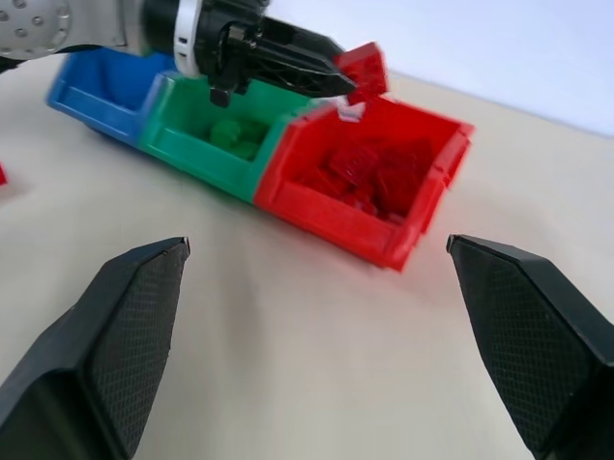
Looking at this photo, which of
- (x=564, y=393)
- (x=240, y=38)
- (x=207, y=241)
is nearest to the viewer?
(x=564, y=393)

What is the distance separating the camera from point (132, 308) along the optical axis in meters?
0.07

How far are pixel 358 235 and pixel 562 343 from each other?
0.681ft

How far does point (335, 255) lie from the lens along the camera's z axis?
28.5 cm

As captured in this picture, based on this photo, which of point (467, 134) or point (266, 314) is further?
point (467, 134)

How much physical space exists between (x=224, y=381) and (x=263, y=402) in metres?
0.02

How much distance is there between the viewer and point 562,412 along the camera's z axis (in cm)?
6.3

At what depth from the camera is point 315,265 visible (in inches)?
10.79

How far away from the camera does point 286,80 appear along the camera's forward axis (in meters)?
0.25

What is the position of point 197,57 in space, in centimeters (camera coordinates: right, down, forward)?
(-6.9, -10.9, 23.8)

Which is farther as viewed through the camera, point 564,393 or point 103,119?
point 103,119

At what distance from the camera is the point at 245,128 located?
0.38 metres

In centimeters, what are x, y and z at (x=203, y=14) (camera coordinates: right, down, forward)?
(-6.2, -12.8, 22.3)

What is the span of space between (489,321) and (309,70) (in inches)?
8.03

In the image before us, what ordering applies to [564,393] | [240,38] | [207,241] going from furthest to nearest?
[207,241]
[240,38]
[564,393]

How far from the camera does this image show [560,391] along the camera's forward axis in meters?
0.06

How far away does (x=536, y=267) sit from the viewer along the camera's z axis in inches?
2.93

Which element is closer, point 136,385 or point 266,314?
point 136,385

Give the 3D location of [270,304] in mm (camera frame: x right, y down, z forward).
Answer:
(-24, 47, 240)

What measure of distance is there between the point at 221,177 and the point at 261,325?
12.7 cm

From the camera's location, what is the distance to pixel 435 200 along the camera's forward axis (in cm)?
26.2

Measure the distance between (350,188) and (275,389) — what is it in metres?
0.18

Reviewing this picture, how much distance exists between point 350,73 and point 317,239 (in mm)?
122
